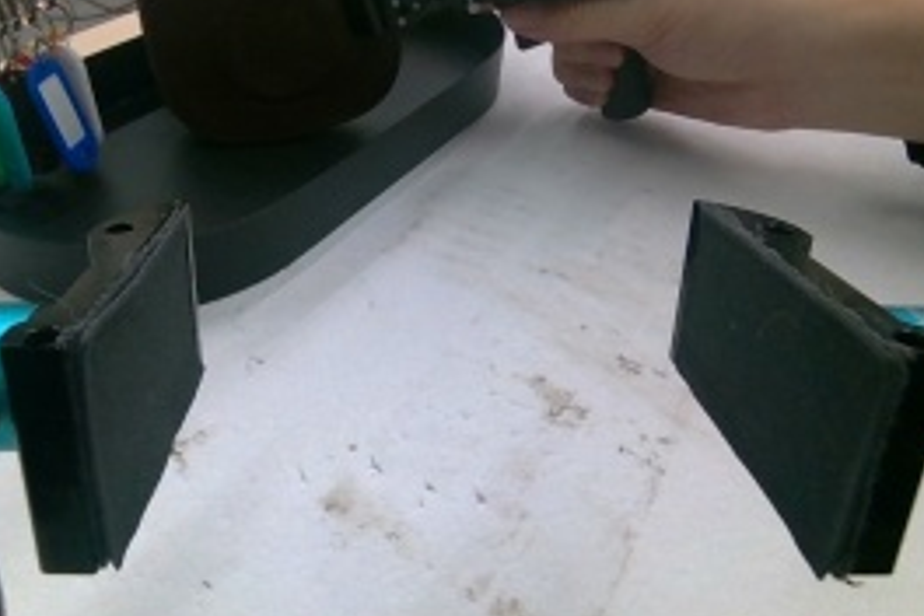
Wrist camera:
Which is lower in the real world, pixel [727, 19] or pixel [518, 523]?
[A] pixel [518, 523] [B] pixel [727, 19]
[A] pixel [518, 523]
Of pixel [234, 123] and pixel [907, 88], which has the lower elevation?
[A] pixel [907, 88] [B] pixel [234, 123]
[B] pixel [234, 123]
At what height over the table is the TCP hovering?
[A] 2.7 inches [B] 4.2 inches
[B] 4.2 inches
